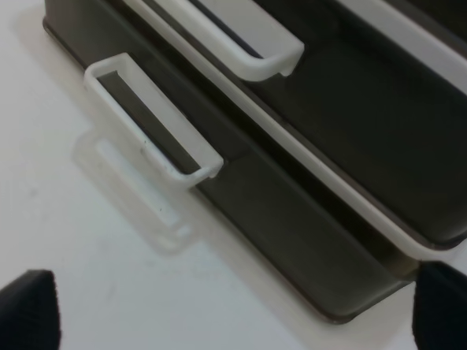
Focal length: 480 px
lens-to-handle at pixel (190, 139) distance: 315 millimeters.
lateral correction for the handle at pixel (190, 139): Left.
